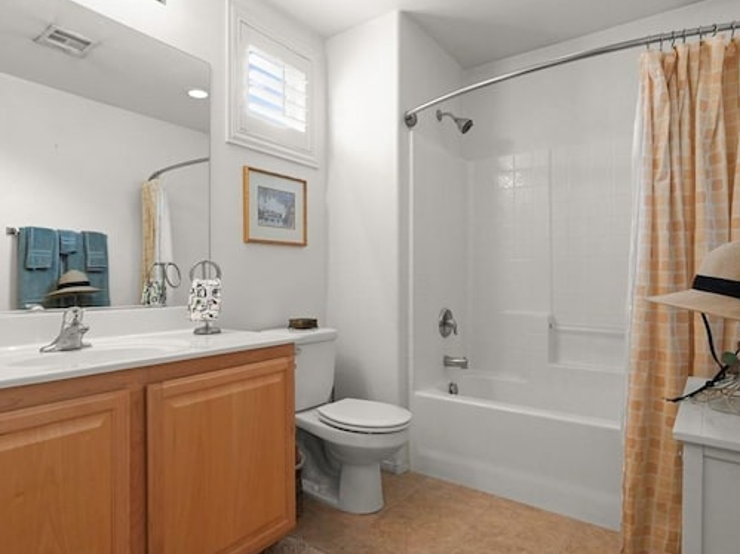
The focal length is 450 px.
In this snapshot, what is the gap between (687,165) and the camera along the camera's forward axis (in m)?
1.76

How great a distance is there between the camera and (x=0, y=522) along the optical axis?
3.04 feet

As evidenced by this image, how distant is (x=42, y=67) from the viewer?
1.49 metres

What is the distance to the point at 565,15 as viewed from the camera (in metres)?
2.67

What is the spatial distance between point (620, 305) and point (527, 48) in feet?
5.74

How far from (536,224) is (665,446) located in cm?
168

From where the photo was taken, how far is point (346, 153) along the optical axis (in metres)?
2.70

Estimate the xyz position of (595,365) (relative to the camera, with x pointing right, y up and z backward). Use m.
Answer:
(1.37, -0.54, -2.88)

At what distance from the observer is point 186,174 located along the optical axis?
6.44ft

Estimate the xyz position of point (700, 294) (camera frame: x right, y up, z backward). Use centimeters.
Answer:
(88, -5, -128)

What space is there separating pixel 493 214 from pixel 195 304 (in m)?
2.19

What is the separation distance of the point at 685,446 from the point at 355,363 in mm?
1801

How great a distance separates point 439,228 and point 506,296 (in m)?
0.71

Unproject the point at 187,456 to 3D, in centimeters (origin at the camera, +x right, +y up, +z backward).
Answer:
(-55, -55, -131)

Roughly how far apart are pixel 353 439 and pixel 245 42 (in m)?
1.99

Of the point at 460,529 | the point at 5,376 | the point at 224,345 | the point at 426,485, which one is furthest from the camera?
the point at 426,485

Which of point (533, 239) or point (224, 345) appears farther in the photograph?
point (533, 239)

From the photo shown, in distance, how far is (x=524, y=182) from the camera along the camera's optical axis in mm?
3150

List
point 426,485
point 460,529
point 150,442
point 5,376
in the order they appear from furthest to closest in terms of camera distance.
point 426,485 > point 460,529 > point 150,442 > point 5,376

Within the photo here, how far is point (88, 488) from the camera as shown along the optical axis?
1.07m

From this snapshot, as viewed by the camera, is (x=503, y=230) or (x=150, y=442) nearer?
(x=150, y=442)

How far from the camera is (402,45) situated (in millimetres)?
2575

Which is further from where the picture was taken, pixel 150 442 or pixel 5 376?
pixel 150 442
